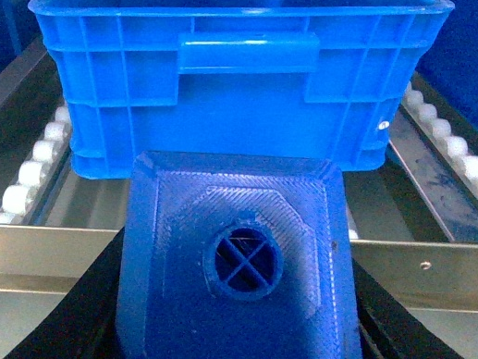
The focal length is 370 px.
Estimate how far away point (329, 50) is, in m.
0.281
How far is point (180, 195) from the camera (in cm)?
6.5
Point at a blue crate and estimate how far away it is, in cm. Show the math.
Position in the image: (190, 44)
Endpoints: (52, 56), (431, 44)
Size in the image = sqrt((431 - 52)^2 + (56 - 44)^2) = 379 px
True size ≈ 28.9 cm
Distance from the camera = focal length * true size / size in the image = 370 * 28.9 / 379 = 28.2 cm
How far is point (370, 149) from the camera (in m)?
0.352
